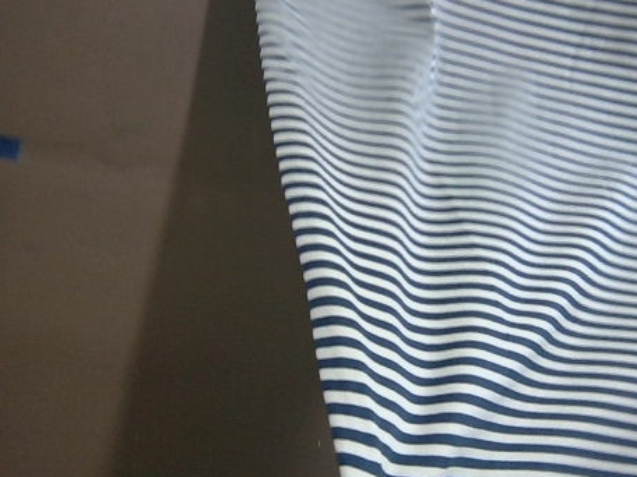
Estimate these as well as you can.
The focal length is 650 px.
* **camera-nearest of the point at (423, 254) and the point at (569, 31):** the point at (423, 254)
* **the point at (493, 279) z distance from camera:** 274 mm
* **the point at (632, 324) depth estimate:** 296 mm
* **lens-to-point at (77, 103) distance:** 298 mm
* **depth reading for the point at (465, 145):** 306 mm
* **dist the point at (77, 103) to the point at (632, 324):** 273 mm
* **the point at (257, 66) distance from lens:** 305 mm
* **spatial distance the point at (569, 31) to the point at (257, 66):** 160 mm
